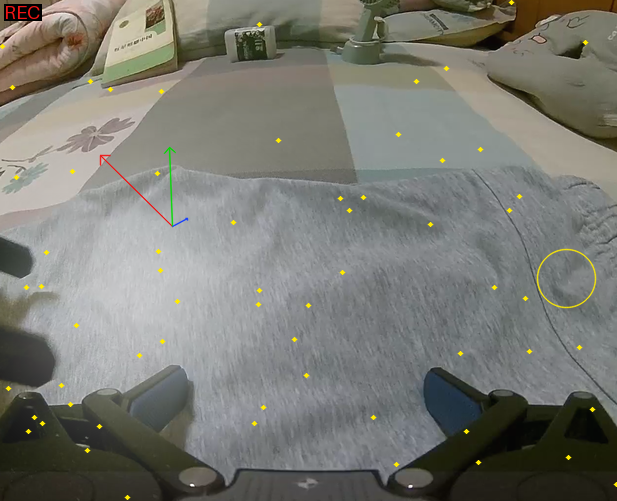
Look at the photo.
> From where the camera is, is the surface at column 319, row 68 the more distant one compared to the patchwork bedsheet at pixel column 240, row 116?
yes
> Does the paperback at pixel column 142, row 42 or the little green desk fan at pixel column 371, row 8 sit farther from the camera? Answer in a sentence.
Comparing the paperback at pixel column 142, row 42 with the little green desk fan at pixel column 371, row 8, the object at greater depth is the paperback.
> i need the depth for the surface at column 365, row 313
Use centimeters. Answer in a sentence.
The estimated depth of the surface at column 365, row 313 from the camera is 15.9 centimetres.
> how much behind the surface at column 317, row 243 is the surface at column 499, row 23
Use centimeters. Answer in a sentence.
The surface at column 499, row 23 is farther from the camera than the surface at column 317, row 243 by 54.0 centimetres.
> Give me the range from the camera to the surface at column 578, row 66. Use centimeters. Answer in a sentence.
The camera sees the surface at column 578, row 66 at a depth of 35.3 centimetres.
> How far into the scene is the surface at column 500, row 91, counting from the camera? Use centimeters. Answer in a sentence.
From the viewpoint of this photo, the surface at column 500, row 91 is 46.9 centimetres away.
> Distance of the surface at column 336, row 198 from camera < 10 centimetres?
no
